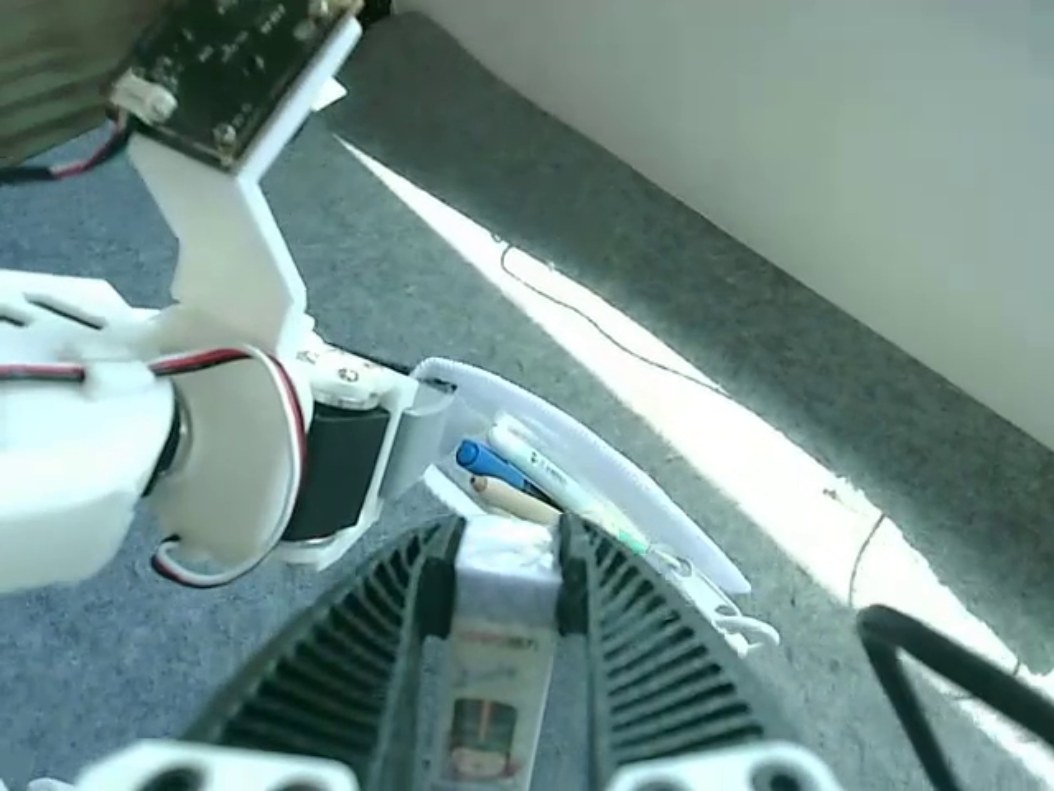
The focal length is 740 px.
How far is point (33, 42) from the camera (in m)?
0.578
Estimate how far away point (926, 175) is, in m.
0.432
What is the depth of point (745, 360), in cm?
49.8
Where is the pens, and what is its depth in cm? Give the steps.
Position in the image: (503, 470)
Edges: (458, 446), (544, 500)
Size in the image = sqrt((544 - 458)**2 + (500 - 446)**2) = 102 px
True size ~ 4.2 cm
Distance = focal length * true size / size in the image = 740 * 4.2 / 102 = 30.5 cm
